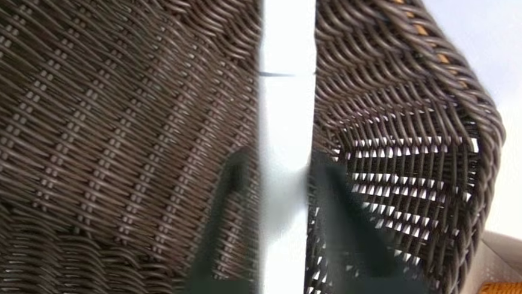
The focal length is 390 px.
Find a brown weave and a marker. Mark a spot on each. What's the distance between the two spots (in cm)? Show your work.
Brown weave: pixel (45, 104), depth ≈ 17.8 cm
Marker: pixel (288, 43), depth ≈ 11.1 cm
Difference across the image ≈ 10.5 cm
Depth difference = 17.8 - 11.1 = 6.7 cm
Distance = √(difference across the image² + depth difference²) = √(10.5² + 6.7²) = 12.5 cm
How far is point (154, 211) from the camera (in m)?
0.209
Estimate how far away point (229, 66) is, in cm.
23.0
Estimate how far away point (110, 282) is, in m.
0.169
